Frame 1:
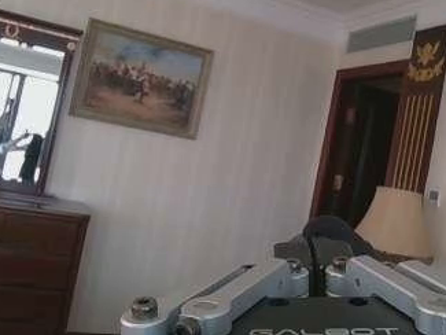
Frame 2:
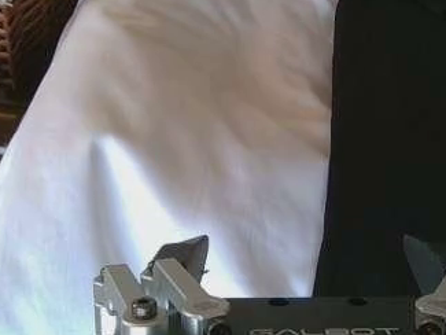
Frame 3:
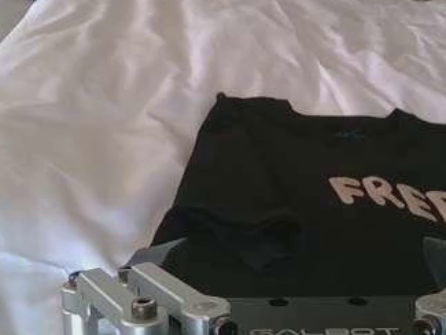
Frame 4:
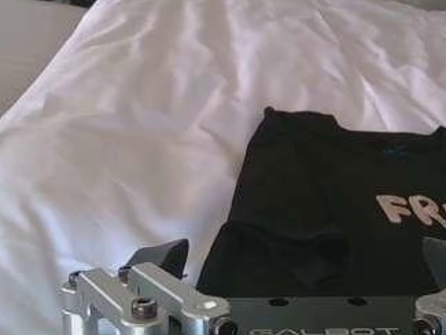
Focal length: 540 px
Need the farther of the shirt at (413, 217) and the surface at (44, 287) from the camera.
The shirt at (413, 217)

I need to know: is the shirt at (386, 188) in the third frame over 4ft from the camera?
Nope

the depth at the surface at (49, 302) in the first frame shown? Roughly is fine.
About 10ft

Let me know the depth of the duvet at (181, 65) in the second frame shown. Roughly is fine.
About 1ft

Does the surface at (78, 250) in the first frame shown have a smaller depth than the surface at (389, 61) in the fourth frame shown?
Nope

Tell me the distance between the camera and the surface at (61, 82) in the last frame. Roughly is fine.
About 2ft

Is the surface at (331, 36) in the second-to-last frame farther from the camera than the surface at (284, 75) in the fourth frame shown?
Yep

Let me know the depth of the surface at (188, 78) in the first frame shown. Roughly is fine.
About 12ft

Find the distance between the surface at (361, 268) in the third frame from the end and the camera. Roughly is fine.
About 1ft

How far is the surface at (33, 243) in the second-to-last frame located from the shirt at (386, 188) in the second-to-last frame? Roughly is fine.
About 1ft

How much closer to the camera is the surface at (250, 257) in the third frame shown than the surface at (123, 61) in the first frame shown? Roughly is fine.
10ft

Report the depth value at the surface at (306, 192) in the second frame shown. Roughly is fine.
About 1ft

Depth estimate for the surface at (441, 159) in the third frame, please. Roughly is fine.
About 2ft

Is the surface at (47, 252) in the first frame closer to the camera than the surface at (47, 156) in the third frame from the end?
Nope

